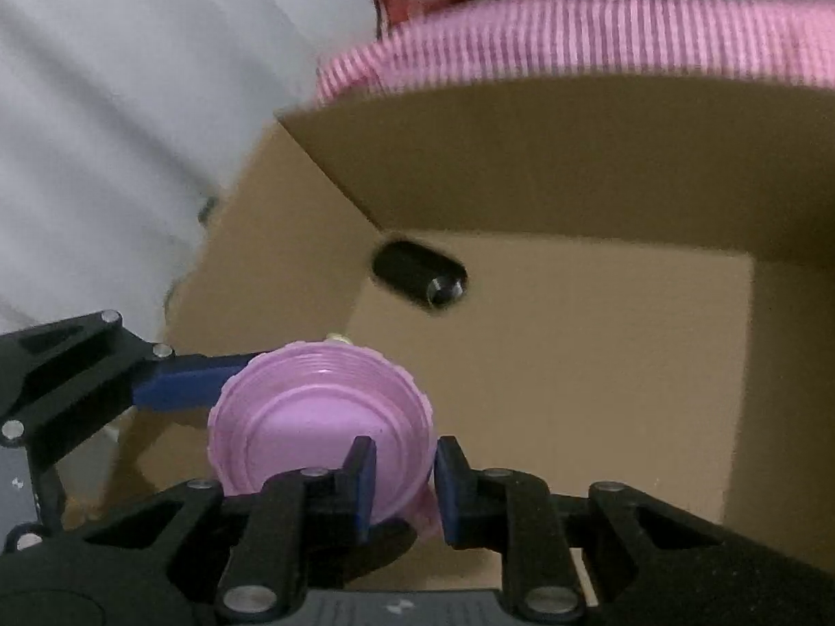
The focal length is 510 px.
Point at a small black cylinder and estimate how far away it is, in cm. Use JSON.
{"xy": [421, 274], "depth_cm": 30.3}
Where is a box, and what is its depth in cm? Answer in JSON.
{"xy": [600, 171], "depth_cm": 21.9}
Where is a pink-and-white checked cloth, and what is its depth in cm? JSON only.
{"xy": [600, 41], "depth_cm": 31.4}
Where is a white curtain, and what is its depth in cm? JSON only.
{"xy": [17, 116], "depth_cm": 77.3}
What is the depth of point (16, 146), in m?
0.791
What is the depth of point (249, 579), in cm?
6.1
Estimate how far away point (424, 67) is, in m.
0.377
